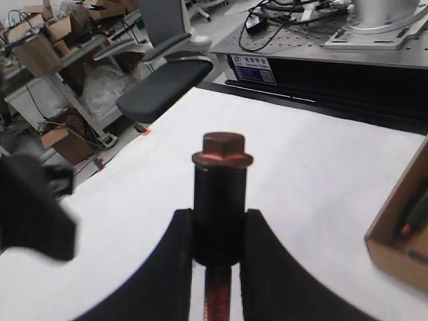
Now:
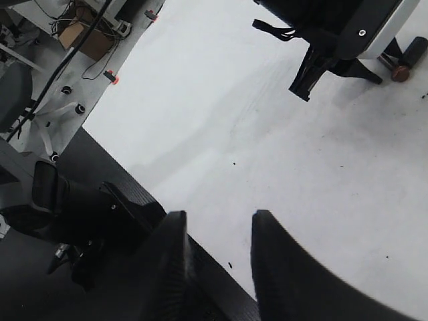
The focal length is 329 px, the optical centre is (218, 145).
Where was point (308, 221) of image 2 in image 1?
out of view
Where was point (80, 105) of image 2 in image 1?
hidden
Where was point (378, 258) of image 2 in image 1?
out of view
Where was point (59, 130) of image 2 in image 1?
hidden
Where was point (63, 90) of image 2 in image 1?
hidden
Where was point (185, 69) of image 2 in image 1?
[106, 237]
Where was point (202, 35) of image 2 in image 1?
[138, 200]
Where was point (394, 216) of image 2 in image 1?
out of view
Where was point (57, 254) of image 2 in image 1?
out of view
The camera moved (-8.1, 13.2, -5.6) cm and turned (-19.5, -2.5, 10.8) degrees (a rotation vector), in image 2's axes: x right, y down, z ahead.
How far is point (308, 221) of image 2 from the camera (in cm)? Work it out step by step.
In image 1: out of view, so can't triangulate
Depth: about 38.1 cm
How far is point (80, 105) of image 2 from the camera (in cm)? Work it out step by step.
In image 1: hidden, so can't triangulate
Depth: about 228.1 cm
